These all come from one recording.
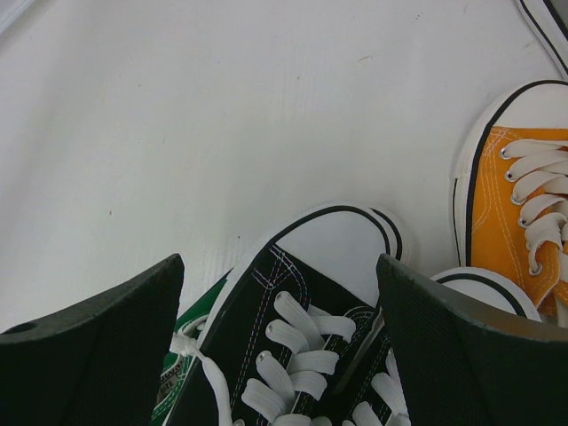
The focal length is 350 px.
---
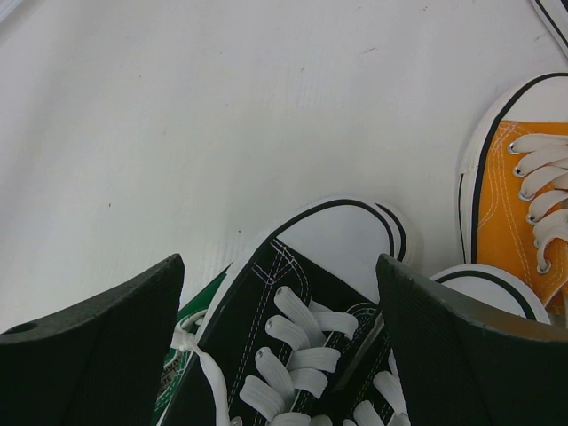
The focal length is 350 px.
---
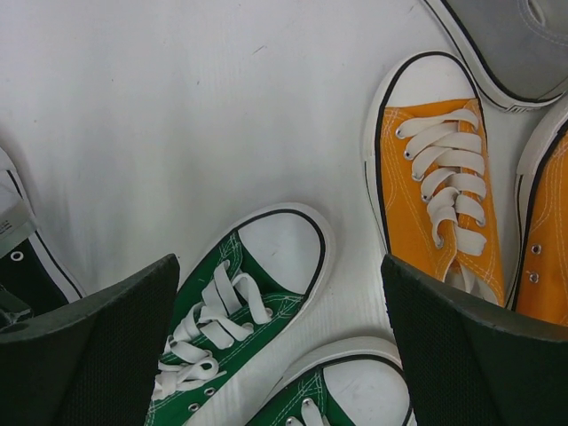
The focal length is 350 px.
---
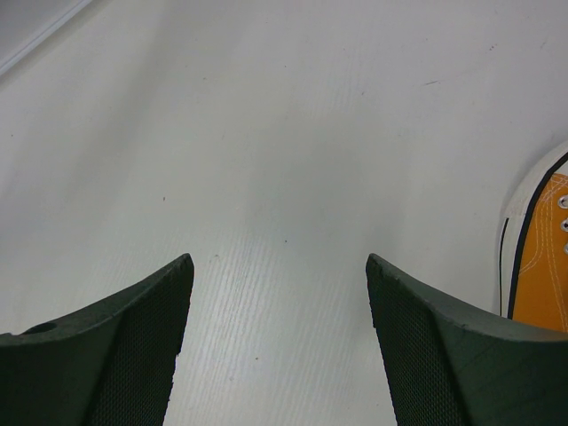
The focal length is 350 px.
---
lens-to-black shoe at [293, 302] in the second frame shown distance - 18 centimeters
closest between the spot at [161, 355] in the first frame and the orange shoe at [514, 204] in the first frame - the spot at [161, 355] in the first frame
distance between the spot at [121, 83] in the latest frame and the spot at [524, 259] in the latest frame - 43 centimeters
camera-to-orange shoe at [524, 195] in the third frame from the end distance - 22 centimeters
